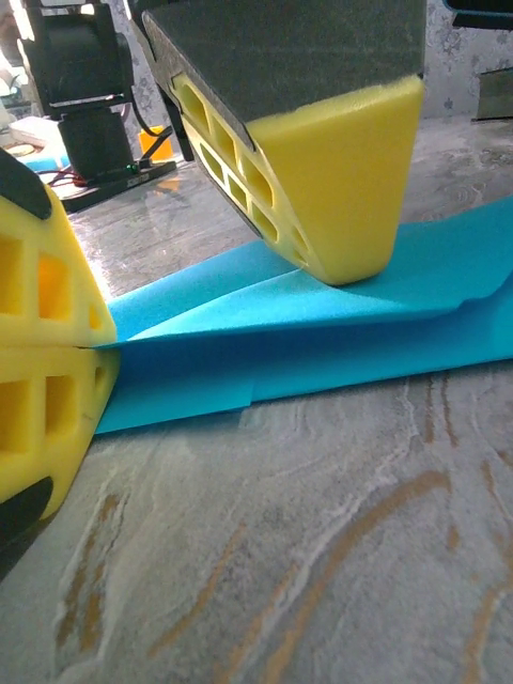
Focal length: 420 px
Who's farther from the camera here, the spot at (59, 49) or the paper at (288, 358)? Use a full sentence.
Of the spot at (59, 49) and the paper at (288, 358), the more distant from the viewpoint is the spot at (59, 49).

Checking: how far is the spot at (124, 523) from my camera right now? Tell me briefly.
The camera depth at the spot at (124, 523) is 6.2 centimetres.

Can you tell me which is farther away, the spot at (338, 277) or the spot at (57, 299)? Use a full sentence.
Comparing the spot at (338, 277) with the spot at (57, 299), the object at greater depth is the spot at (338, 277).

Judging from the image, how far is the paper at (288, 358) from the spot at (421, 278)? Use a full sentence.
The paper at (288, 358) and the spot at (421, 278) are 3.9 centimetres apart.

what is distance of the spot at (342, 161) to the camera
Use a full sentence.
In this image, the depth of the spot at (342, 161) is roughly 8.2 centimetres.

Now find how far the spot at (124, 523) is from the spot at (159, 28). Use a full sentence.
The distance from the spot at (159, 28) to the spot at (124, 523) is 9.2 centimetres.

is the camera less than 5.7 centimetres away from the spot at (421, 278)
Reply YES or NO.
NO

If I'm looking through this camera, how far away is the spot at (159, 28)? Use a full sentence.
The estimated depth of the spot at (159, 28) from the camera is 8.2 centimetres.

